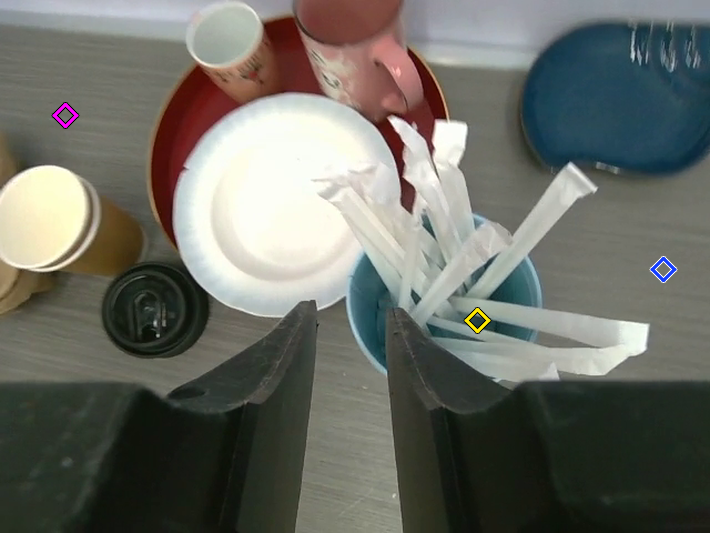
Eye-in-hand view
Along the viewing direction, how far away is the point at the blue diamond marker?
0.369 m
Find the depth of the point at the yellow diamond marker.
0.276 m
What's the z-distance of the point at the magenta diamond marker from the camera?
0.500 m
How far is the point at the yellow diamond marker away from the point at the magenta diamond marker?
0.516 m
